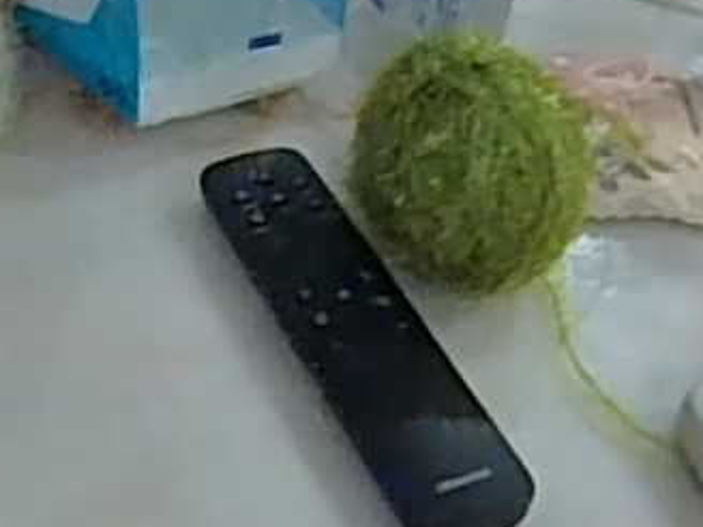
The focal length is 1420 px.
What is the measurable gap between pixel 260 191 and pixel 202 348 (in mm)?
68

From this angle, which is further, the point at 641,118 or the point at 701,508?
the point at 641,118

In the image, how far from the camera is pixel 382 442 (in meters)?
0.42

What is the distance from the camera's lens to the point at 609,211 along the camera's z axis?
51.2 cm

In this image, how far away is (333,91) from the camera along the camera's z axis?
0.55 meters

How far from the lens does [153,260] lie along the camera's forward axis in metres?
0.47

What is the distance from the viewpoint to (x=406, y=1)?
56.0 centimetres

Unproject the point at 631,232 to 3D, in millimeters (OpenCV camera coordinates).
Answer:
(100, -11, 507)

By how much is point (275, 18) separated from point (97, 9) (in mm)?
64

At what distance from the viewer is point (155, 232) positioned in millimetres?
477

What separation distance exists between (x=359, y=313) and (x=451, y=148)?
0.06 m

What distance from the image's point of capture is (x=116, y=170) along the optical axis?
498 millimetres

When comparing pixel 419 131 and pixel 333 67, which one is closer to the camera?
pixel 419 131

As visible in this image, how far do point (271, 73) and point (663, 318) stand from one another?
169 millimetres

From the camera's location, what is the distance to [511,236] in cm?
44.0

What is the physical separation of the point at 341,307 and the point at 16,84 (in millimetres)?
160

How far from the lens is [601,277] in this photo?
1.593 feet

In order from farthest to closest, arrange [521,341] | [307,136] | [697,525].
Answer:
[307,136], [521,341], [697,525]

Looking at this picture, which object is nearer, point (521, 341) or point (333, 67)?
point (521, 341)

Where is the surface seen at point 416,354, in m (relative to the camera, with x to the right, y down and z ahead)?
(0.020, 0.028, 0.440)

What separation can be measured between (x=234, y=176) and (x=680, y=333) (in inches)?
6.32

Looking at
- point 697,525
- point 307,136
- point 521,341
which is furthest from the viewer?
point 307,136

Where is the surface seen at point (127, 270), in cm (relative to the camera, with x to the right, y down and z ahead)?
(-7.4, 0.2, 46.6)
